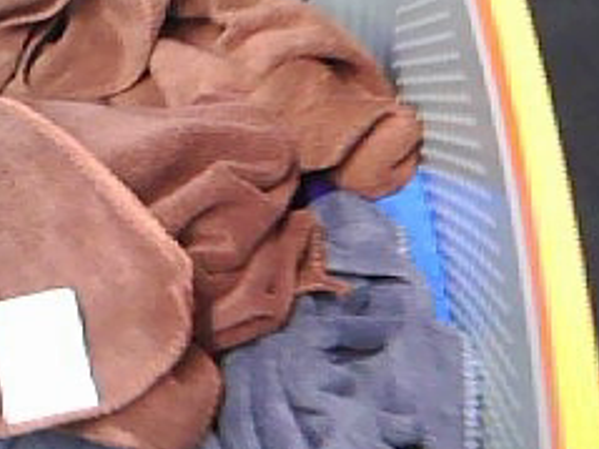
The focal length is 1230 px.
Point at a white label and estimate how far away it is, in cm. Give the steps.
Location: (31, 332)
Opposite edges: (26, 297), (52, 414)
Span in the image = √((52 - 26)² + (414 - 297)²) = 120 px
True span ≈ 3.5 cm
Distance from the camera = focal length × true span / span in the image = 1230 × 3.5 / 120 = 35.9 cm
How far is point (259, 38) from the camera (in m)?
0.510
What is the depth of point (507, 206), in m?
0.333
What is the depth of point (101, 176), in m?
0.388
